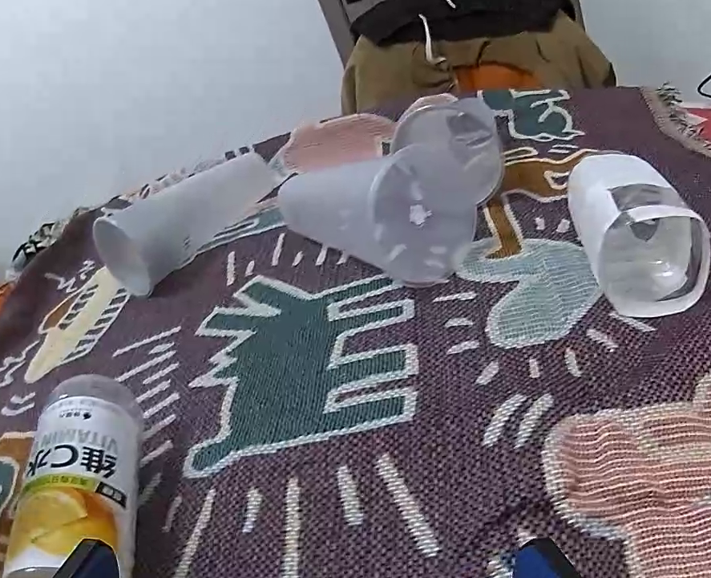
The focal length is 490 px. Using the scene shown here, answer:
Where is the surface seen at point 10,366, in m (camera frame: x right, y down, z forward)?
(-0.359, 0.062, 0.422)

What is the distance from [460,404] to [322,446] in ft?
0.23

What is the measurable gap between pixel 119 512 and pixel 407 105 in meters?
0.51

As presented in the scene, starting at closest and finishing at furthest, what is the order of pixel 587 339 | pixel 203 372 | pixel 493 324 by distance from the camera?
pixel 587 339 < pixel 493 324 < pixel 203 372

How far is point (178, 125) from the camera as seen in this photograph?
1.80m

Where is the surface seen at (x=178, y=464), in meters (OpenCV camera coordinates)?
(-0.097, 0.093, 0.246)

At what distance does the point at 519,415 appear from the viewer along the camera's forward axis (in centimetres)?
19.9

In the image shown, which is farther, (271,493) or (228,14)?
(228,14)

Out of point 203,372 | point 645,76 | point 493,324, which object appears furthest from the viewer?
point 645,76

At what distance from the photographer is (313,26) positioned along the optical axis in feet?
5.22

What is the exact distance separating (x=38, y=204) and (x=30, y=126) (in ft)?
1.31

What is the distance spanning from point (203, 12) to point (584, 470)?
1.86 meters

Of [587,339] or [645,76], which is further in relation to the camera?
[645,76]

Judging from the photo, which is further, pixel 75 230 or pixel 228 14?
pixel 228 14

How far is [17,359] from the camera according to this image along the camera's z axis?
0.43 meters

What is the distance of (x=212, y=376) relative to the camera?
302mm

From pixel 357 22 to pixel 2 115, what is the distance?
1654mm

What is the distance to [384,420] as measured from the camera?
0.23 m

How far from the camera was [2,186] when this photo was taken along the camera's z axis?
6.214ft

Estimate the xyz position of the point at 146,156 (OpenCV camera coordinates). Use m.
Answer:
(-0.832, -0.583, 1.867)

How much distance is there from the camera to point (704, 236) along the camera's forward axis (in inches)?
8.27

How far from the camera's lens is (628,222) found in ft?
0.70

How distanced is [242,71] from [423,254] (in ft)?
5.44
